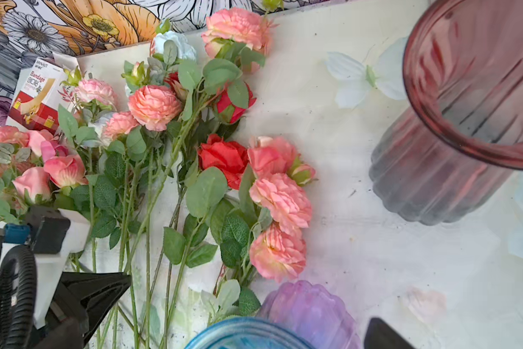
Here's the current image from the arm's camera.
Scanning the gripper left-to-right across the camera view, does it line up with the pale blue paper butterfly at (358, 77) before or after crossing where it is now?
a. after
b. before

a

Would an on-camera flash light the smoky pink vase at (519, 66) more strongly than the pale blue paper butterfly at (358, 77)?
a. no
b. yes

b

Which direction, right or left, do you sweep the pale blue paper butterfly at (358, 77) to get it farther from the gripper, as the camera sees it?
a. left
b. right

b

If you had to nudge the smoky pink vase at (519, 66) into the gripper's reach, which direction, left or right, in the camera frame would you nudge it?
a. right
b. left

b

